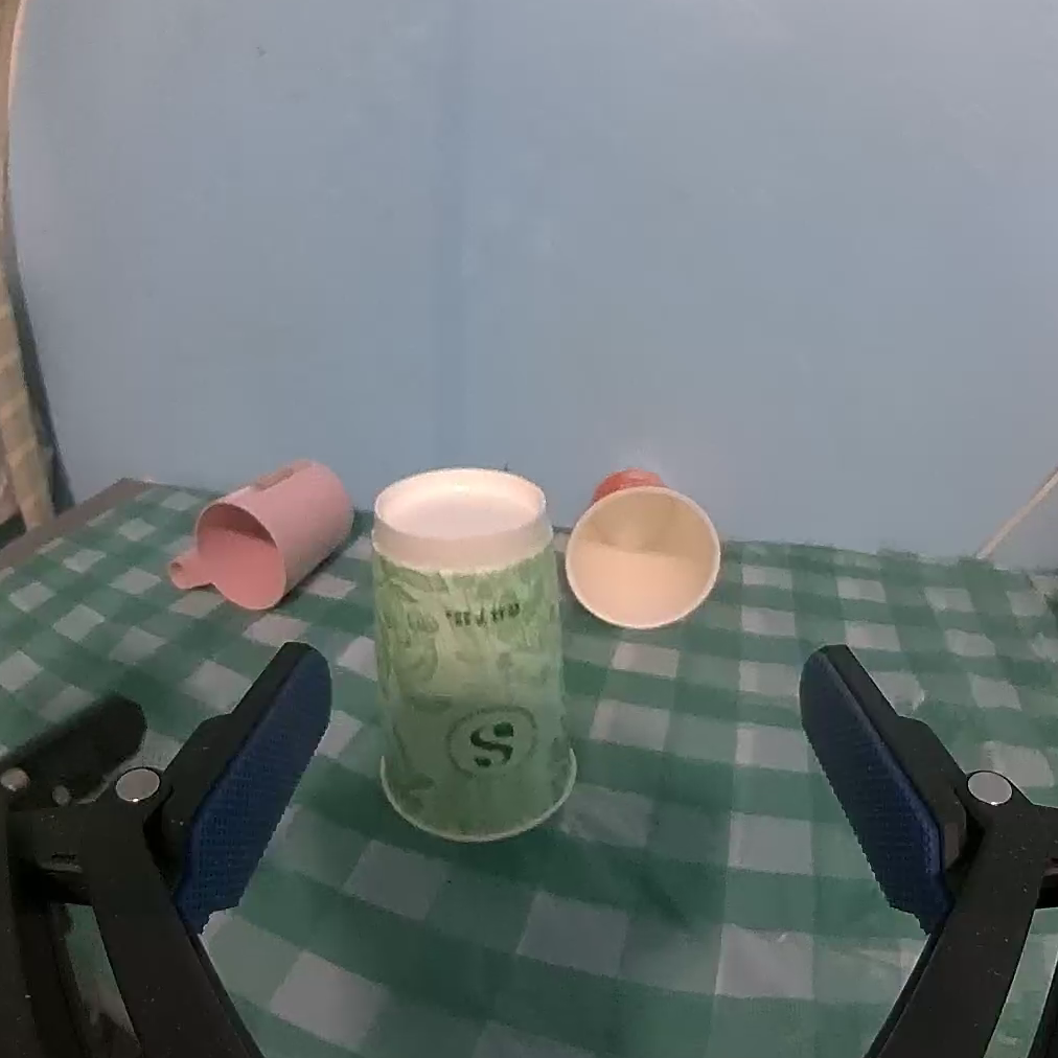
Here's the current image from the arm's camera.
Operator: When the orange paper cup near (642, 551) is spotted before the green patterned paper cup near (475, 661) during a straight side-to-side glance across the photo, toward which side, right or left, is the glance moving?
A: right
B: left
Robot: B: left
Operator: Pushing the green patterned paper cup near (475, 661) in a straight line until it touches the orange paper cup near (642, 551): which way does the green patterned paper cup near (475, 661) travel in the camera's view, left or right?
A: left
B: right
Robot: B: right
